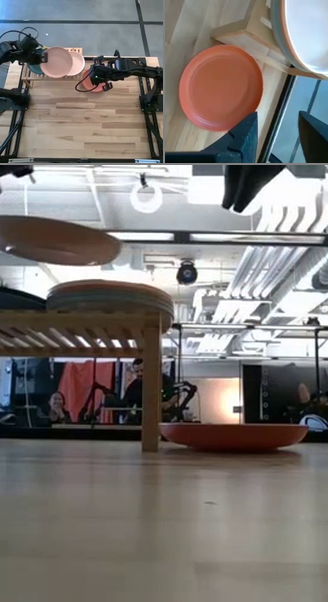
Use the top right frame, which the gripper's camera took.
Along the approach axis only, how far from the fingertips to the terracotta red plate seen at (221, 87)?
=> Around 0.263 metres forward.
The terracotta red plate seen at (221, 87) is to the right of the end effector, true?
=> No.
